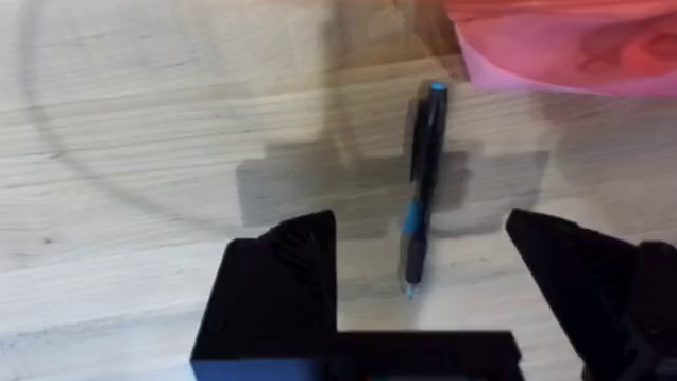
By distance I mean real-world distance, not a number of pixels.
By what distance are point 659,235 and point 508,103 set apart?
0.546 feet

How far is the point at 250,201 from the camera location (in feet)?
0.747

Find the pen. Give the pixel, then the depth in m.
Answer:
[420,181], 0.228 m

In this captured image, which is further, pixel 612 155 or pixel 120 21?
pixel 612 155

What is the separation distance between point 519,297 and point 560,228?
0.441 feet

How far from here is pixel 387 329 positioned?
287 millimetres

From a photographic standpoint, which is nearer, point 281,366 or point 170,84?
point 281,366

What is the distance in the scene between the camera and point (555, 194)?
0.252 metres

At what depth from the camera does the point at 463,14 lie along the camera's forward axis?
6.88 inches

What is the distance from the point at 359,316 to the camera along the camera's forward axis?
0.279 meters

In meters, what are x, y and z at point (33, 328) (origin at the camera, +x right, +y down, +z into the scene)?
(-0.199, 0.090, 0.249)

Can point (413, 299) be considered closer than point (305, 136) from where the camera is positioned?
No

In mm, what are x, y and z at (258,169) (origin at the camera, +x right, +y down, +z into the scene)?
(-45, -12, 220)

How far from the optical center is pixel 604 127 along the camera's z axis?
0.236 meters

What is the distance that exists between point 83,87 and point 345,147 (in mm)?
136

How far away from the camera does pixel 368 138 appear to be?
0.220 m

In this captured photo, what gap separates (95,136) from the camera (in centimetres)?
20.1

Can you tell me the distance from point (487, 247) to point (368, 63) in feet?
0.489
